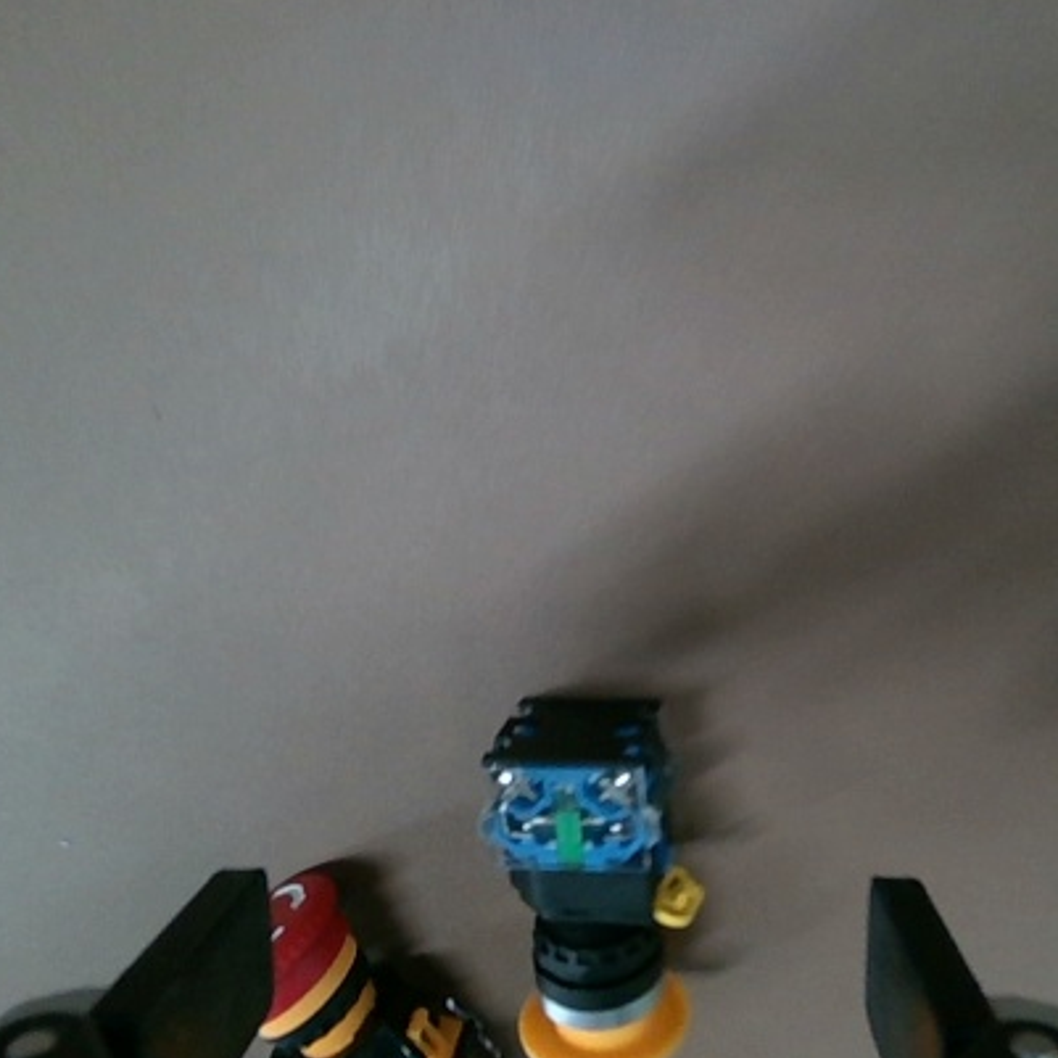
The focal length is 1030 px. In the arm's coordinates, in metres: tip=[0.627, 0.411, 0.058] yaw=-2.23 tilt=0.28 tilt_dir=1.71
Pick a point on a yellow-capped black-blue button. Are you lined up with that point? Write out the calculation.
Yellow-capped black-blue button: pixel (581, 871)
Going straight down, the gripper lands at: (621, 793)
Error right in the picture ≈ -0.009 m
Error up in the picture ≈ -0.018 m
Picture right, in the arm's axes = (cos(yaw), sin(yaw)) = (cos(-2.23), sin(-2.23)) = (-0.612, -0.790)
Picture up, in the arm's axes = (-sin(yaw), cos(yaw)) = (0.790, -0.612)
Move = error right × picture right + error up × picture up = -0.009 × (-0.612, -0.790) + (-0.018) × (0.790, -0.612) = (-0.009, 0.018) m
Target = tip + move = (0.627, 0.411) + (-0.009, 0.018) = (0.618, 0.429) m
Distance to move = √((-0.009)² + 0.018²) = 0.02012 m
Lined up (within 0.02 m)? 0.02012 ≥ 0.02, so no
